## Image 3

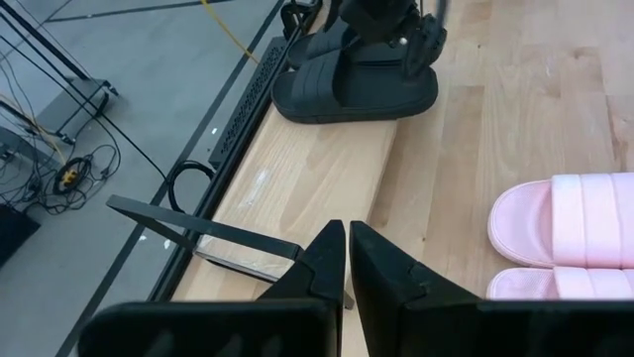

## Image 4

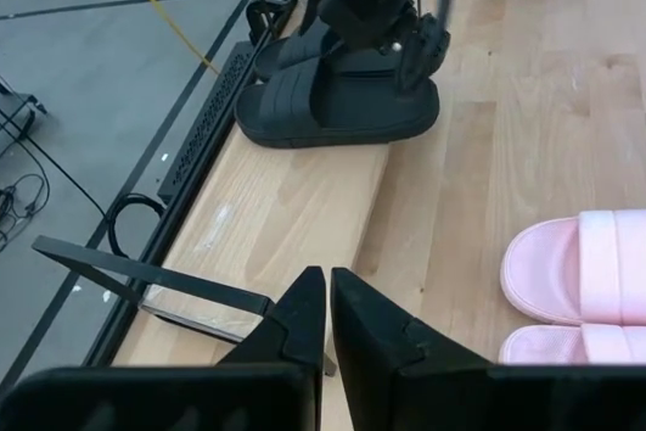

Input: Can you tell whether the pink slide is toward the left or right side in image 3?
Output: right
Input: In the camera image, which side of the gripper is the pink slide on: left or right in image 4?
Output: right
